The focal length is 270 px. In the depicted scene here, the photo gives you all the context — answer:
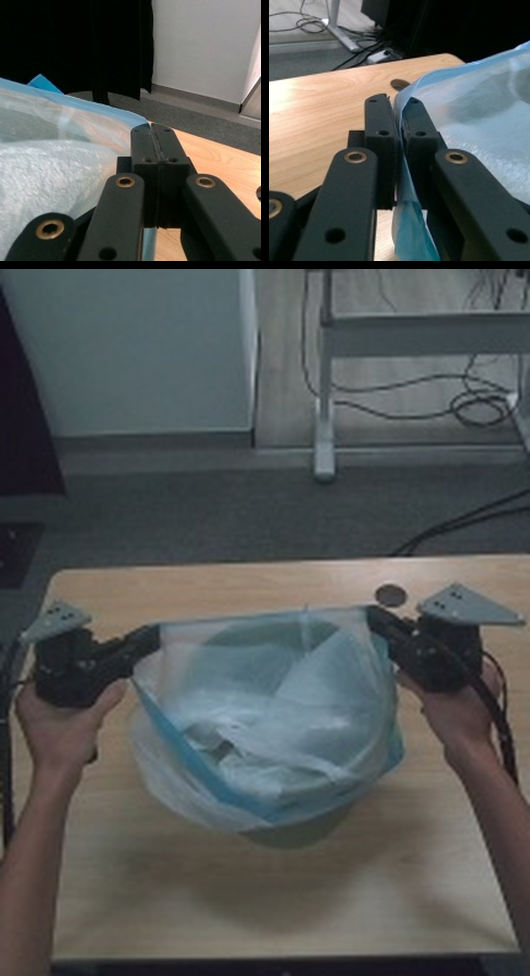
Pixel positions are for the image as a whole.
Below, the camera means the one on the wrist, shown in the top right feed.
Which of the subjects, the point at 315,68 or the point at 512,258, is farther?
the point at 315,68

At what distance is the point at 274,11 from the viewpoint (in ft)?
6.50

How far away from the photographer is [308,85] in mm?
453

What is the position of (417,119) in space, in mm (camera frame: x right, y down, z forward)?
(6, -4, 97)

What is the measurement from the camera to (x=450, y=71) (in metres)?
0.18

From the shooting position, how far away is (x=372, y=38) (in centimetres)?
210.6

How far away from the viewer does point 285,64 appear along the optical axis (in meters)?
1.53

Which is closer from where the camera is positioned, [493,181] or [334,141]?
[493,181]

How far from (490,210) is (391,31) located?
78.42 inches

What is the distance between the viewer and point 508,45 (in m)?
1.34

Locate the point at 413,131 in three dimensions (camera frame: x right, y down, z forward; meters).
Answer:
(0.004, 0.000, 0.089)

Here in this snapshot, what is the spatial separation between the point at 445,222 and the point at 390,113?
45mm

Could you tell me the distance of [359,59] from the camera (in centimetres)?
183.0

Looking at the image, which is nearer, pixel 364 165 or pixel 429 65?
pixel 364 165

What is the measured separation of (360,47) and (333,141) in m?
1.70

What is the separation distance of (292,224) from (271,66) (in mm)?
1636

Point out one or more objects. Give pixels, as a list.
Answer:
- bag [509,101]

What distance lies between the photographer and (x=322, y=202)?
0.06 metres
